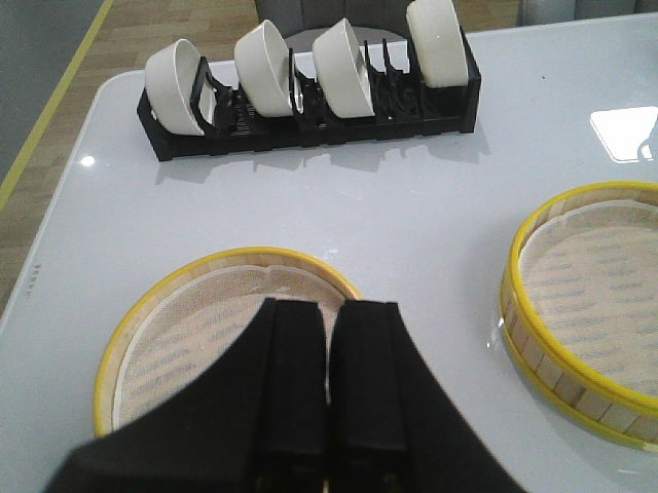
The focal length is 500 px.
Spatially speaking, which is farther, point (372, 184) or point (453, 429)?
point (372, 184)

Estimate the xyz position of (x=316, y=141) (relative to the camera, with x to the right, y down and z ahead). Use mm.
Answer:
(-17, -104, 634)

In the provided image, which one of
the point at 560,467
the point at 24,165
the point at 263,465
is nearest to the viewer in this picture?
the point at 263,465

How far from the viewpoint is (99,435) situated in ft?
1.202

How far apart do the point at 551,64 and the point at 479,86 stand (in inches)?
7.50

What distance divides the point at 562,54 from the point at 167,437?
2.570ft

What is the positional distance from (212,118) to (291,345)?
0.592 metres

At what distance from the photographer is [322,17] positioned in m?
1.405

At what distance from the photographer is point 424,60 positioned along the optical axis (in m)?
0.575

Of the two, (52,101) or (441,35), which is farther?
(52,101)

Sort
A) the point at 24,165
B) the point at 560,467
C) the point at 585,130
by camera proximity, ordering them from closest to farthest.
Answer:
the point at 560,467, the point at 585,130, the point at 24,165

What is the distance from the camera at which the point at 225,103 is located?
2.214 ft

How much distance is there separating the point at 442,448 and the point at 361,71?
1.911 feet

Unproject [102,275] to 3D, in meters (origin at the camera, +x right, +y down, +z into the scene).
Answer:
(-0.241, 0.055, 0.536)

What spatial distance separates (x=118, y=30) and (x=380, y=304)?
115.19 inches

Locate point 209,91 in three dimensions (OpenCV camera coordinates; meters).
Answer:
(-0.160, -0.174, 0.669)

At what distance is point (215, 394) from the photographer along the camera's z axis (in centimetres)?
7.7

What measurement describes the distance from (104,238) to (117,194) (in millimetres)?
69

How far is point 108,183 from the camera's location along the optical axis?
0.630 meters

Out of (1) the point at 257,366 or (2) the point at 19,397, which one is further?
(2) the point at 19,397

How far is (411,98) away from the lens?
0.653 meters

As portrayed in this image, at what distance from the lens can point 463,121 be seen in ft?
2.029

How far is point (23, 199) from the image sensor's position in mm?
1836
